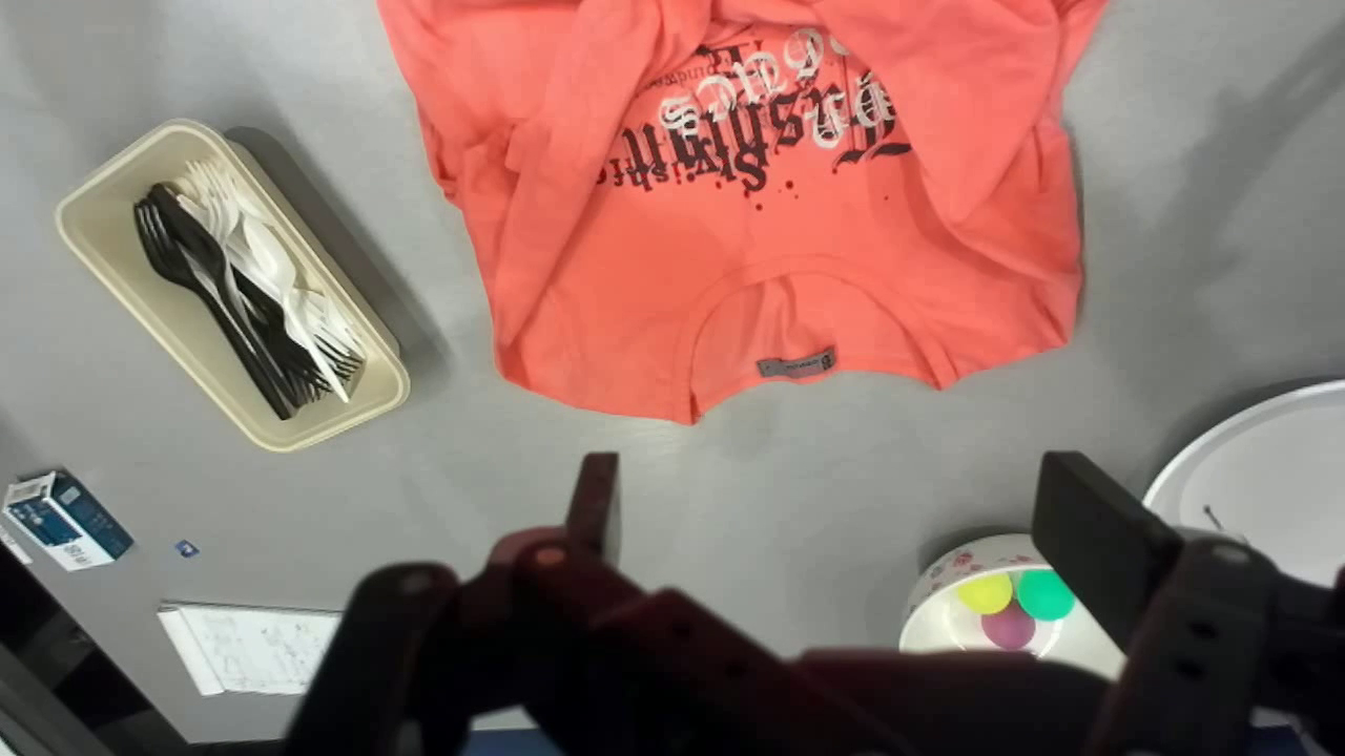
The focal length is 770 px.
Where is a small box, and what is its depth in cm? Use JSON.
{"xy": [54, 510], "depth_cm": 69.0}
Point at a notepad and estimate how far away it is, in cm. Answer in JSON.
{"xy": [249, 647], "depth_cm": 80.8}
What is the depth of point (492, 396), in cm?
59.7
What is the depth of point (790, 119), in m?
0.454
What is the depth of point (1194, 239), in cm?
46.7
